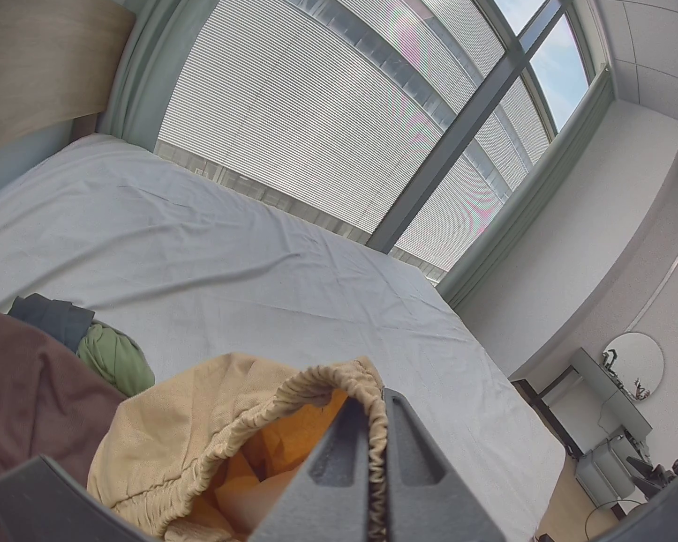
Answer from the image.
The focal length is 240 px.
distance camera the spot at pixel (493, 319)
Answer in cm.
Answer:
Approx. 180.3 cm.
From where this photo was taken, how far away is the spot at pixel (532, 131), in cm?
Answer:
Approx. 134.4 cm.
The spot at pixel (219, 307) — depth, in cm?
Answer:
Approx. 49.1 cm.
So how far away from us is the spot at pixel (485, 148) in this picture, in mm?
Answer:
Approx. 1326 mm.
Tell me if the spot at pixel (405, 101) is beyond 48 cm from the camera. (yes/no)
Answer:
Yes.
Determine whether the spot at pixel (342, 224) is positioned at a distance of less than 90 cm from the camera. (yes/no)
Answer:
No.
